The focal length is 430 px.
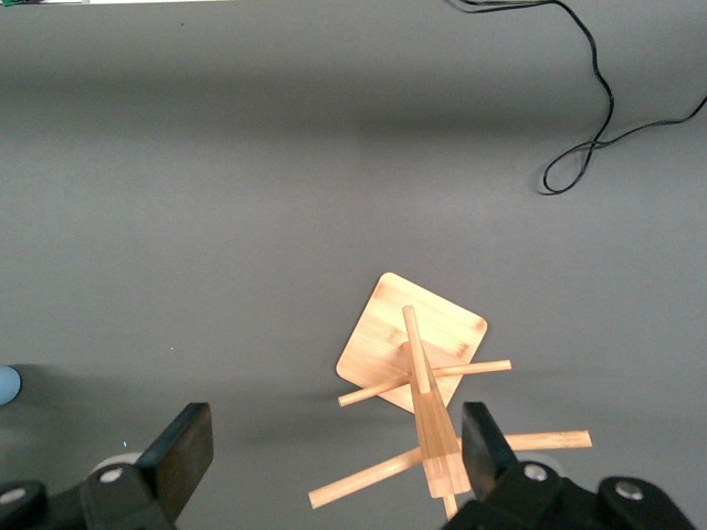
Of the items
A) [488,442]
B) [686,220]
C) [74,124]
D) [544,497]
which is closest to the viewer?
[544,497]

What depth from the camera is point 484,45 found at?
59.0cm

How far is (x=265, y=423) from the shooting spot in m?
0.616

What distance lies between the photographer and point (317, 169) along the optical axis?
23.81 inches

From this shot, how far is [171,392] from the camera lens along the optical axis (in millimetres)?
623

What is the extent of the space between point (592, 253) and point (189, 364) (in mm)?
593

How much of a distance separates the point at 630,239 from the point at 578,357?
0.178m

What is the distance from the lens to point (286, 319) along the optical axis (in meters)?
0.611

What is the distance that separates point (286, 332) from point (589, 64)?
0.562 metres

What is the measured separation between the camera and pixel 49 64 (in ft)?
2.048

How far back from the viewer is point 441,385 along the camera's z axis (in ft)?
1.930

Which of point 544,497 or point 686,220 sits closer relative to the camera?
point 544,497

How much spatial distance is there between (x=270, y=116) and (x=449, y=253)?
12.57 inches

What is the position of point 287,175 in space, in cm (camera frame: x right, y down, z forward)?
(-9.8, -13.0, 60.7)

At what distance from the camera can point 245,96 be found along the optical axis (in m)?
0.609

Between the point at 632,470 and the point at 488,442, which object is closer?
the point at 488,442

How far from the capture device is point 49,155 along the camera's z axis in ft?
2.056

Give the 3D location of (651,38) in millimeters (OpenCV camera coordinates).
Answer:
(401, -312, 577)

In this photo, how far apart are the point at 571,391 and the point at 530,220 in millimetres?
245

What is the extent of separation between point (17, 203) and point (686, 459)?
40.43 inches

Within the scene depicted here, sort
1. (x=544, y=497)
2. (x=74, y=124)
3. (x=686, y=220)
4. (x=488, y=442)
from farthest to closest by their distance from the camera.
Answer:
(x=74, y=124), (x=686, y=220), (x=488, y=442), (x=544, y=497)

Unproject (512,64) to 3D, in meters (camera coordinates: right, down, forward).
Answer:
(0.215, -0.280, 0.588)

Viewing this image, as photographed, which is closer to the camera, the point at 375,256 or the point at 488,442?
the point at 488,442
